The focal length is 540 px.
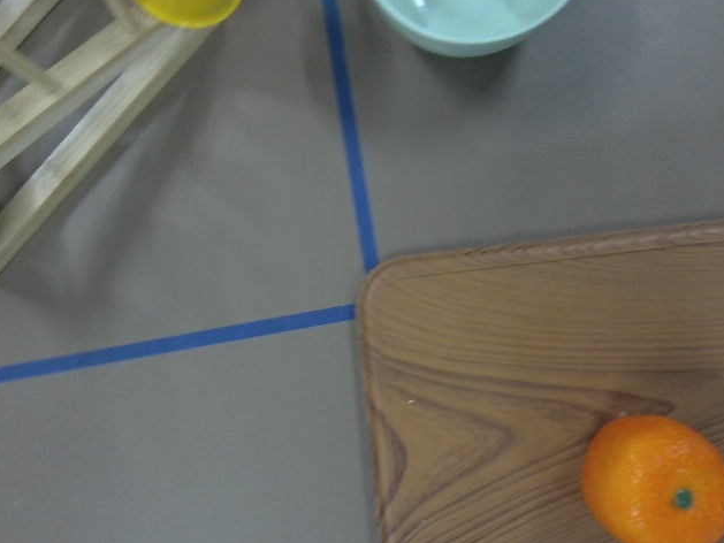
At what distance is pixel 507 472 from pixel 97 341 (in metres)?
0.271

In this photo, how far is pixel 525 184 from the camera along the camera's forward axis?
0.342 metres

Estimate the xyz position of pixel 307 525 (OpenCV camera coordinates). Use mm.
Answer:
(-34, 158, 331)

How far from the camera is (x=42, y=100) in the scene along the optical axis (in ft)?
0.962

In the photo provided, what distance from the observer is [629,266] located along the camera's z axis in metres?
0.327

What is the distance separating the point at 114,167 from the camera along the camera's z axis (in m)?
0.358

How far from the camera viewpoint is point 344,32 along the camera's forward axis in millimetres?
358

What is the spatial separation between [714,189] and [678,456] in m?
0.170

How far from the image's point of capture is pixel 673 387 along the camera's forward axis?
1.050ft

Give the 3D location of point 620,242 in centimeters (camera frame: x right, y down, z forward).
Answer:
(15.9, -1.8, 32.9)

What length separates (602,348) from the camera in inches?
12.77

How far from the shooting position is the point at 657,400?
0.320 metres

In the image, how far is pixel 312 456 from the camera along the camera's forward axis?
335mm

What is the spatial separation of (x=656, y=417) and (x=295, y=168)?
260 millimetres

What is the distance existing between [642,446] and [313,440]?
187 millimetres

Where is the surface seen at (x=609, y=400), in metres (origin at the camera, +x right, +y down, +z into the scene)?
(0.149, 0.078, 0.322)

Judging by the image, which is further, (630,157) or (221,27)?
(221,27)

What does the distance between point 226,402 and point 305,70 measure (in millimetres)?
223

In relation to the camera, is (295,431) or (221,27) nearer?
(295,431)

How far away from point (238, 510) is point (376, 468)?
0.091m
